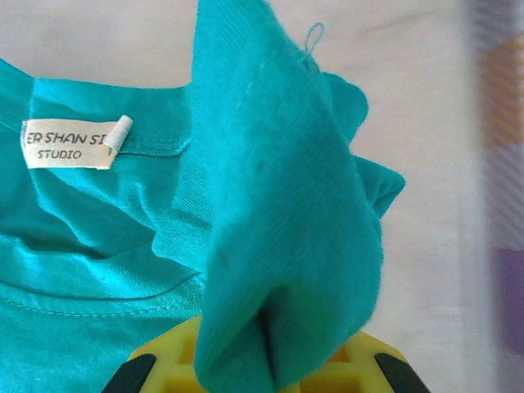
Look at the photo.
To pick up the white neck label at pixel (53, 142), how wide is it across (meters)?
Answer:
0.026 m.
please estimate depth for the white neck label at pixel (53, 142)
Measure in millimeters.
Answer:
165 mm.
